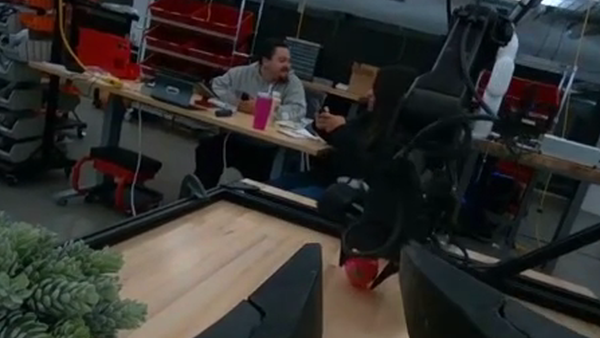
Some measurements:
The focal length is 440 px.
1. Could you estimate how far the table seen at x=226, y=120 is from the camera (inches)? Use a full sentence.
Measured from the camera, the table seen at x=226, y=120 is 100.9 in away.
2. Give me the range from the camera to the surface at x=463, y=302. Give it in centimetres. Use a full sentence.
From the lens, the surface at x=463, y=302 is about 7.0 cm away.
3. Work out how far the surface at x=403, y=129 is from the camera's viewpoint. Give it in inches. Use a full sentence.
From the viewpoint of this photo, the surface at x=403, y=129 is 20.0 in away.
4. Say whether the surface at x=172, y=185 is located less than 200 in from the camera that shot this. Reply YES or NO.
YES.
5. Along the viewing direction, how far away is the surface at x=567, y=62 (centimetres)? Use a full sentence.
The depth of the surface at x=567, y=62 is 461.9 cm.
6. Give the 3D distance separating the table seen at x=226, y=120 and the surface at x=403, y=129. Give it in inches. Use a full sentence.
As the crow flies, the table seen at x=226, y=120 to the surface at x=403, y=129 is 84.1 in.
